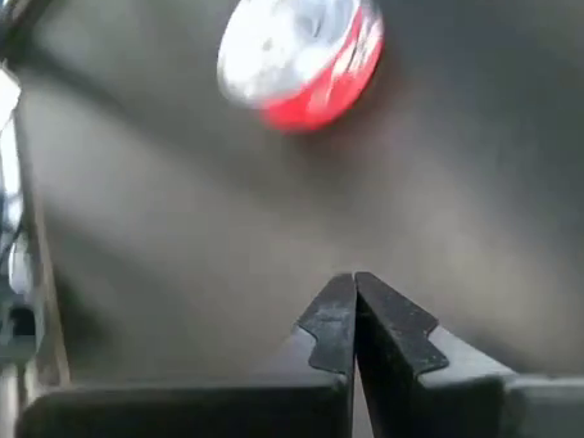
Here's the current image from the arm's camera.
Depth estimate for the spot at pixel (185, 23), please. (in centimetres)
34.9
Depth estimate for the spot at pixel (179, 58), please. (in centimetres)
33.8
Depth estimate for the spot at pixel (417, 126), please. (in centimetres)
19.6
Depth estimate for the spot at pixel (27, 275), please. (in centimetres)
35.9
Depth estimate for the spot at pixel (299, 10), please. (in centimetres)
21.9
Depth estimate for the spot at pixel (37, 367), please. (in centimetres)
30.6
